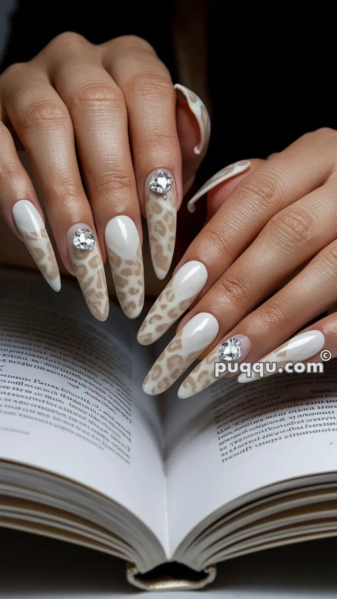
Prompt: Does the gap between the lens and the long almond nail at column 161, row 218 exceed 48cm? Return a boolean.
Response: false

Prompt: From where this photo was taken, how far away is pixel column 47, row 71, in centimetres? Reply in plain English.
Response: The camera is 29cm from pixel column 47, row 71.

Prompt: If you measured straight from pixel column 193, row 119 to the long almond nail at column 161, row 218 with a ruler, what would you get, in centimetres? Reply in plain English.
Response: It's about 4cm.

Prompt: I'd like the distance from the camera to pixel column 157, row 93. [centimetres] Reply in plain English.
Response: It's about 27cm away.

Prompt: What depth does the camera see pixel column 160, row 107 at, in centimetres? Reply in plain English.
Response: Pixel column 160, row 107 sits about 27cm away.

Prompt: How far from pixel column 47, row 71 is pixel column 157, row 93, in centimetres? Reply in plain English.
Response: ~4cm

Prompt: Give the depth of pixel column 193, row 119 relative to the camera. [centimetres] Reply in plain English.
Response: 28cm or so.

